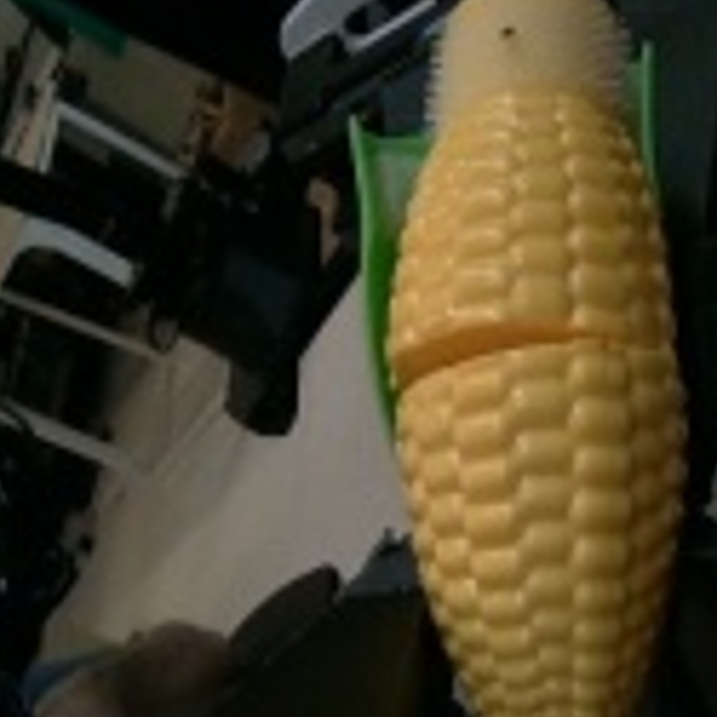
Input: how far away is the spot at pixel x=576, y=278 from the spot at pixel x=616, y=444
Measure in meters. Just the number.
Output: 0.014
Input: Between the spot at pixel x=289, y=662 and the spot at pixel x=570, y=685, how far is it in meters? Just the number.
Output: 0.030
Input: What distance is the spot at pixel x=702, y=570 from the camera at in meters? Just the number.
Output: 0.106
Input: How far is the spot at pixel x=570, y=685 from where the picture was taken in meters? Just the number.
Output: 0.094
